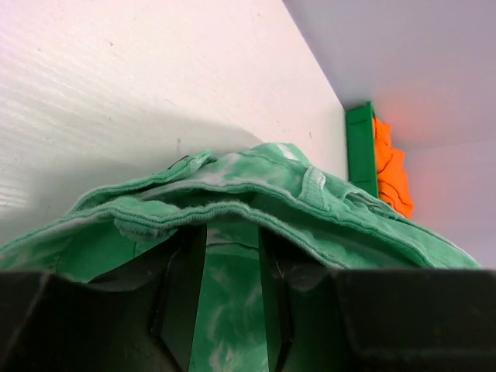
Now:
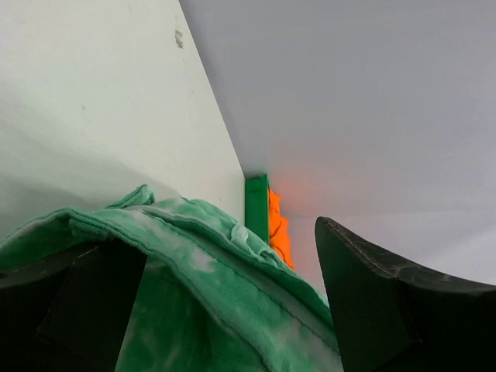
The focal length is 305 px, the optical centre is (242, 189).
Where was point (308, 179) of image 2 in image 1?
[426, 99]
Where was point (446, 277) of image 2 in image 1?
on the gripper
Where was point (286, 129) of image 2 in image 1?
[388, 39]
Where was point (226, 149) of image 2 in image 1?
[315, 79]
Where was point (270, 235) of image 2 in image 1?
[377, 170]
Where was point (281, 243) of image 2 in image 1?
[394, 179]
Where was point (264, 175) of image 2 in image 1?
[368, 103]
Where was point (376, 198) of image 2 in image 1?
out of view
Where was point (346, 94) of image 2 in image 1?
out of view
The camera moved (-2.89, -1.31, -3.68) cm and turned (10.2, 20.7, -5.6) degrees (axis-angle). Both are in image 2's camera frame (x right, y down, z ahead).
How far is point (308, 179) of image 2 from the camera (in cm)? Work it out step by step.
In image 1: (426, 99)
Lens distortion: small
Without the rotation = (426, 99) rotated by (-10.2, -20.7, 5.6) degrees = (299, 174)
Parallax in x = 299 - 308 = -9 px, too small to triangulate
Estimated depth ~ 86.6 cm
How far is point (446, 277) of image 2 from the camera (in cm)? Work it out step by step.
In image 1: it moves with the camera, so can't triangulate
Estimated depth ~ 7.6 cm
